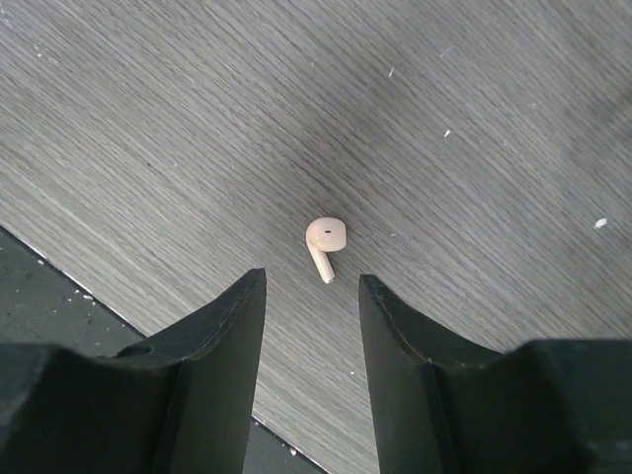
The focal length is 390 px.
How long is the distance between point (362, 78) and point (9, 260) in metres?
0.191

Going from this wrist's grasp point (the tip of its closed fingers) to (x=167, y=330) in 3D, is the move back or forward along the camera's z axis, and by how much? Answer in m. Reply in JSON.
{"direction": "back", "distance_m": 0.061}

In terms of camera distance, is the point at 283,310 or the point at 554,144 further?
the point at 283,310

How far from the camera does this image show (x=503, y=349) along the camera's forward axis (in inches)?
7.42

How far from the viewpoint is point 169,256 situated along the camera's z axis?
186 millimetres

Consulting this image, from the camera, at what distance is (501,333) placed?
7.33 inches

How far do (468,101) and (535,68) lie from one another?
28 mm

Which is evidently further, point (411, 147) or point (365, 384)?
point (365, 384)

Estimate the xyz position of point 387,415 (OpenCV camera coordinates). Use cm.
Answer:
(1.6, 4.1, 8.9)

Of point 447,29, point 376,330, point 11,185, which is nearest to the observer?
point 376,330

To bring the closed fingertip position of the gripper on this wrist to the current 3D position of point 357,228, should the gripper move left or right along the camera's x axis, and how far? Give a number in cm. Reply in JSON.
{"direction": "right", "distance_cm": 2.1}

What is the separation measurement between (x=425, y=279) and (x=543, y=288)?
0.055 meters

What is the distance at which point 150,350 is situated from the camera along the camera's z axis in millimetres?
74

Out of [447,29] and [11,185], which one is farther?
[11,185]

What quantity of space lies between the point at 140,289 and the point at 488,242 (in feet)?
0.552

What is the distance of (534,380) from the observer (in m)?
0.036

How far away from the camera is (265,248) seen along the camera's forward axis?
7.18 inches

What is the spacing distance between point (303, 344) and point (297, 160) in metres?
0.091

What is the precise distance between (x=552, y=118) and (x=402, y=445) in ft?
0.481

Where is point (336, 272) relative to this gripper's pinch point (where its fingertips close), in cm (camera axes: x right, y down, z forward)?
(1.2, -0.1, 3.4)

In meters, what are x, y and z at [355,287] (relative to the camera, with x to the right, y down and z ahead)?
(0.018, 0.025, 0.185)

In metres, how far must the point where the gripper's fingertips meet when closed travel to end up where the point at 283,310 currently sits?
0.047

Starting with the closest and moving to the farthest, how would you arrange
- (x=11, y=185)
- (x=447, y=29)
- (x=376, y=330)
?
(x=376, y=330), (x=447, y=29), (x=11, y=185)

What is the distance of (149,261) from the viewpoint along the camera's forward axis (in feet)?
0.616

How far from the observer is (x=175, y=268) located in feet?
0.616

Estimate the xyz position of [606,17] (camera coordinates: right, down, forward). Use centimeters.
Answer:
(11.1, -8.4, 14.8)

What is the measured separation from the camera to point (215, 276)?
0.188m
